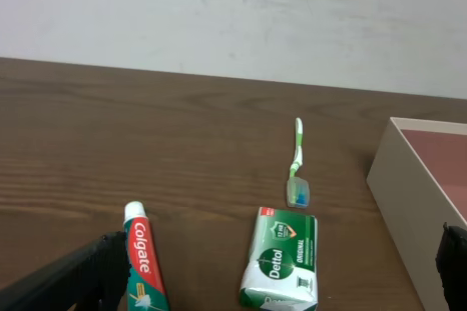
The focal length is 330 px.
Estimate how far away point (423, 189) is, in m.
0.292
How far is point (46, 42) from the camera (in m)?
0.550
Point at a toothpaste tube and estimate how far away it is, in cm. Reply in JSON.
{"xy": [146, 289], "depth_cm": 23.2}
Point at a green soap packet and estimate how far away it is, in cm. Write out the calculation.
Position in the image: (280, 275)
Opposite edges: (248, 255), (316, 267)
Size in the image = √((316 - 248)² + (267 - 255)²) = 69 px
Physical size ≈ 5.4 cm
Distance = focal length × physical size / size in the image = 330 × 5.4 / 69 = 25.8 cm
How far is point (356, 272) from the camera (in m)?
0.288
